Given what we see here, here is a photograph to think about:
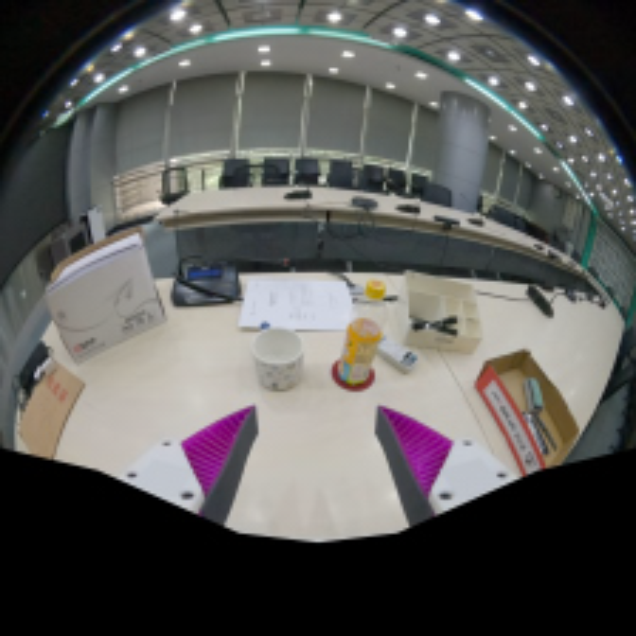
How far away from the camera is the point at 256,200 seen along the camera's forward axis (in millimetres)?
1695

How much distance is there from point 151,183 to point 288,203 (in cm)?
408.4

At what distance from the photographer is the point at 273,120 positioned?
11.995ft

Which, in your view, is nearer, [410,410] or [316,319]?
[410,410]

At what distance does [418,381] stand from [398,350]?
0.084 metres

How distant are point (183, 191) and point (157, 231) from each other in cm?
100.3

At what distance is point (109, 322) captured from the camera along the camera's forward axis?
0.431 metres

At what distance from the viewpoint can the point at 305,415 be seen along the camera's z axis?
41.5 cm

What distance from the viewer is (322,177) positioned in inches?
185.33

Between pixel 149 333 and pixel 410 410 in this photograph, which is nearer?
pixel 410 410

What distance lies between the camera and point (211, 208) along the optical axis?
150.3cm

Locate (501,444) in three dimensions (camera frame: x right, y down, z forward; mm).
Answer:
(383, 266, 354)

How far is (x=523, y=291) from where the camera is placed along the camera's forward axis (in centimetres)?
94.9

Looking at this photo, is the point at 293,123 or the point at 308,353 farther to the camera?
the point at 293,123

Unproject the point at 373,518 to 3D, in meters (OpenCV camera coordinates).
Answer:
(0.082, 0.300, 0.269)

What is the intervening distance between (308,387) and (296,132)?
523.6 cm

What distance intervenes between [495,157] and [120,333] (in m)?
9.060

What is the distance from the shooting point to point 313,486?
31.2cm

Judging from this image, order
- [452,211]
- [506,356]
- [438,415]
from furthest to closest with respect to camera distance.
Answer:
[452,211]
[506,356]
[438,415]

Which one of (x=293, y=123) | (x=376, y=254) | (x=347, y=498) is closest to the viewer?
(x=347, y=498)

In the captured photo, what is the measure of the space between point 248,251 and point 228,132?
353.2 centimetres

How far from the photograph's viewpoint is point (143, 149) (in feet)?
9.705

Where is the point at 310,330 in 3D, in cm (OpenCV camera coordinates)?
(-1.8, 3.2, 59.2)
